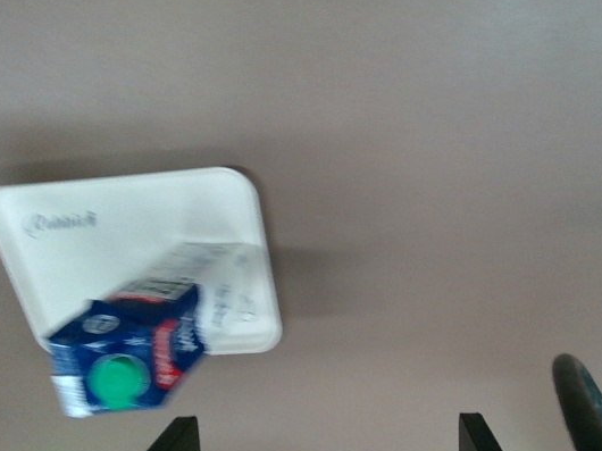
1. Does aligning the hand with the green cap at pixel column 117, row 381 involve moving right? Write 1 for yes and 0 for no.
0
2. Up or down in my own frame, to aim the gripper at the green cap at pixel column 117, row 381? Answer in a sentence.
In the gripper's own frame, pointing straight at the green cap at pixel column 117, row 381 requires the gripper to move down.
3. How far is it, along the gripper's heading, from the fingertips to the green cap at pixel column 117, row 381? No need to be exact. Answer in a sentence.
The gripper's remaining advance to be level with the green cap at pixel column 117, row 381 is 0.13 metres.
